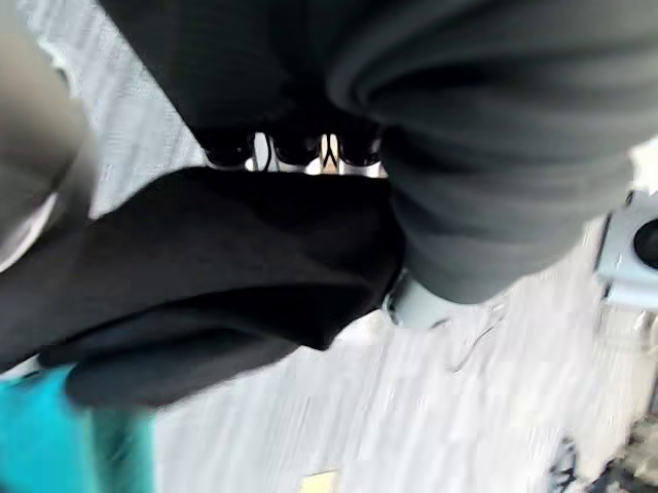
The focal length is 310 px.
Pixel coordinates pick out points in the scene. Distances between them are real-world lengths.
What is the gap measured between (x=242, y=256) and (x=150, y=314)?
1.35 inches

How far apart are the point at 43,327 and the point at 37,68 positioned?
11.7cm

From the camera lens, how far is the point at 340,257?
9.2 centimetres

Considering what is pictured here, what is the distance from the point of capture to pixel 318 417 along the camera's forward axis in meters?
0.870

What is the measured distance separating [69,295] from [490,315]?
136.4 cm

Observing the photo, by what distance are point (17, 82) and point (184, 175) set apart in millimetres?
94

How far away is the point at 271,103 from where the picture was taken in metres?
0.084

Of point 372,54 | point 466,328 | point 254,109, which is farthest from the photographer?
point 466,328

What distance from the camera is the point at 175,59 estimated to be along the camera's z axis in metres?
0.073

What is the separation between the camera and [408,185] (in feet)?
0.221

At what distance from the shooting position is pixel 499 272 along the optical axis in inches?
3.06

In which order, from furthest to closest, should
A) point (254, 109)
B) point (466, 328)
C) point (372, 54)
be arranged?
point (466, 328), point (254, 109), point (372, 54)

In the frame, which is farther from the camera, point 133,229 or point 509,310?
point 509,310

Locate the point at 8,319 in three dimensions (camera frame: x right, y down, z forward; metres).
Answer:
(-0.097, 0.019, 0.091)

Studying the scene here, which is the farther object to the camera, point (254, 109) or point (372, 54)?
point (254, 109)

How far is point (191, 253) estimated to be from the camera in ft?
0.291

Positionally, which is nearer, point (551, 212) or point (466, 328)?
point (551, 212)

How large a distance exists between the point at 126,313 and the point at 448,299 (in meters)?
0.096

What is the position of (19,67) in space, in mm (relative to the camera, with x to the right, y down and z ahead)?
(-127, -76, 122)

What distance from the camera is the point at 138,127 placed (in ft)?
1.785

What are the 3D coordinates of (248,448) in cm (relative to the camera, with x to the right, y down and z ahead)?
(-22.1, 47.6, 77.2)

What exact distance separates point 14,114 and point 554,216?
185 mm

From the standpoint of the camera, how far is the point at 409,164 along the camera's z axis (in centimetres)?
6.5
